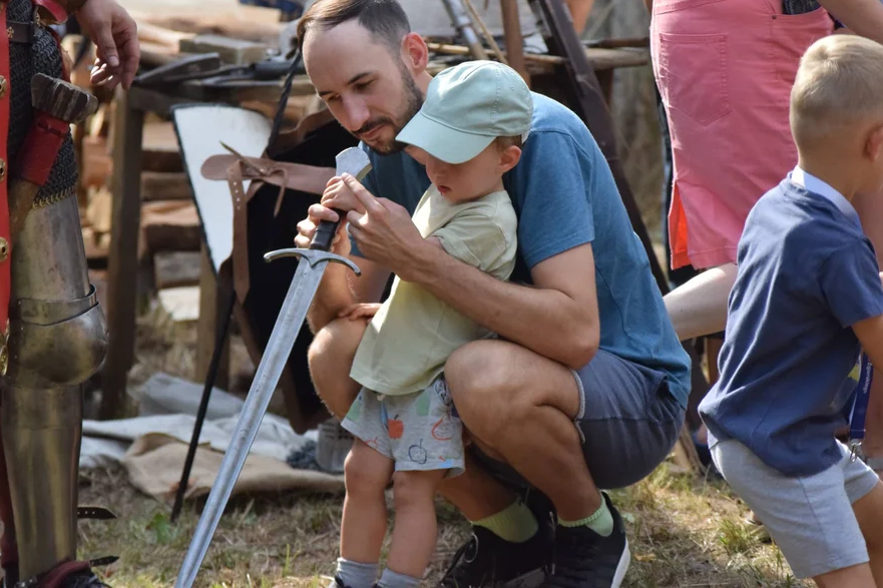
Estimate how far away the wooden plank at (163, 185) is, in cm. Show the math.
Endpoints: (141, 188), (191, 188)
True size: about 20.9 cm
Apparent size = 191 - 141 = 50 px
Focal length: about 2720 px
Depth = focal length * true size / apparent size = 2720 * 20.9 / 50 = 1137.0 cm
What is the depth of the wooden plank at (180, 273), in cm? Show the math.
Endpoints: (154, 270), (200, 270)
True size: about 19.2 cm
Apparent size = 200 - 154 = 46 px
Depth = focal length * true size / apparent size = 2720 * 19.2 / 46 = 1135.3 cm
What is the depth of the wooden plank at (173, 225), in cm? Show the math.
Endpoints: (140, 231), (200, 231)
True size: about 24.6 cm
Apparent size = 200 - 140 = 60 px
Depth = focal length * true size / apparent size = 2720 * 24.6 / 60 = 1115.2 cm
